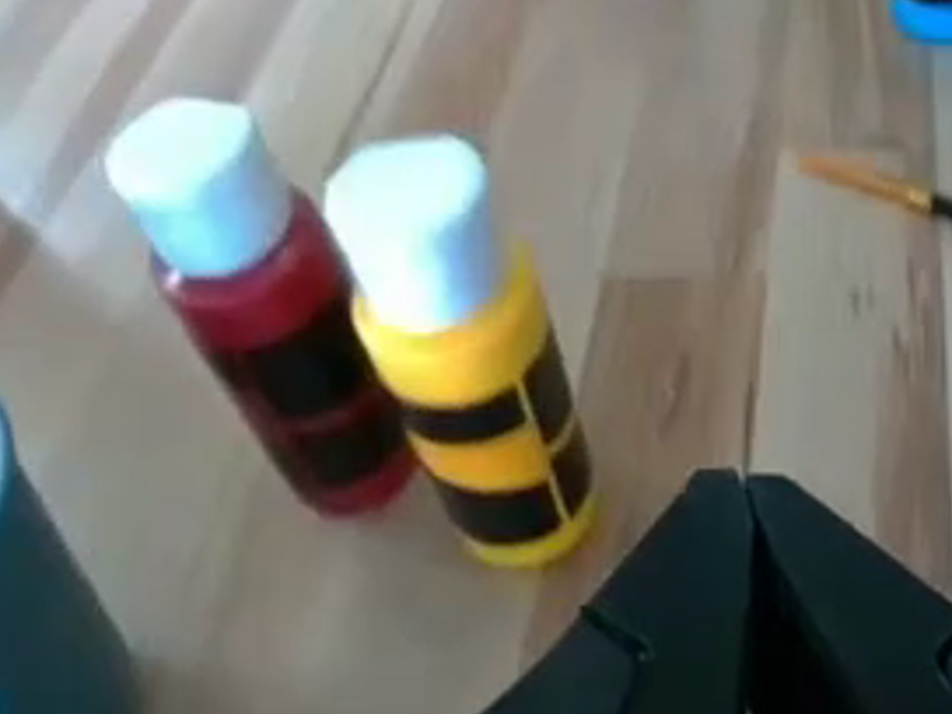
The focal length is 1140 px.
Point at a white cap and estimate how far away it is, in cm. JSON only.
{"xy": [197, 183], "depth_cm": 19.5}
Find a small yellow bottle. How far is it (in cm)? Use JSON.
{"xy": [446, 309], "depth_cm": 19.0}
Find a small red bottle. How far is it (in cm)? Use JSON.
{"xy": [253, 281], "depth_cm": 21.0}
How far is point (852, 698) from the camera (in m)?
0.067
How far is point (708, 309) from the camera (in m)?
0.291
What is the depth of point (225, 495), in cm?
27.3
